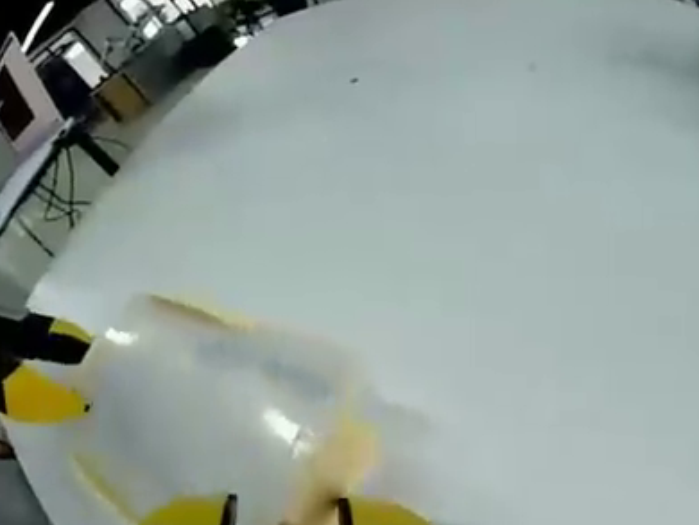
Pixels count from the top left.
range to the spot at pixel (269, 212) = 34 centimeters.
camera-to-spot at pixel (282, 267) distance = 29 centimeters.
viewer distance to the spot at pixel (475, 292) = 22 centimeters.
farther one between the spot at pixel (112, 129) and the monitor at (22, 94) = The spot at pixel (112, 129).
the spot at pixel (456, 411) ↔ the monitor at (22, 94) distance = 89 centimeters.
